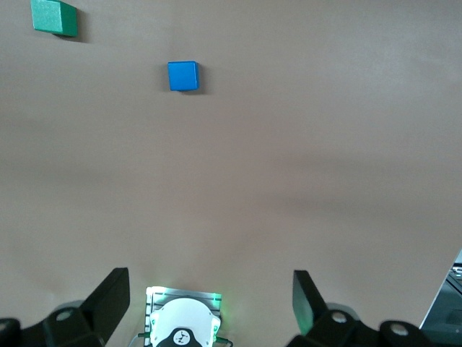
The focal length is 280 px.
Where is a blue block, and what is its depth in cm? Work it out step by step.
Pixel: (183, 72)
Edge pixels: (169, 76), (198, 75)
Apparent size = √((198 − 169)² + (76 − 75)²) = 29 px
Real size ≈ 5.3 cm
Depth = focal length × real size ÷ apparent size = 280 × 5.3 ÷ 29 = 51.2 cm
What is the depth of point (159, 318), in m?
0.71
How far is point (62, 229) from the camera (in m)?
0.66
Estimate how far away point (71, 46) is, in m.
0.53
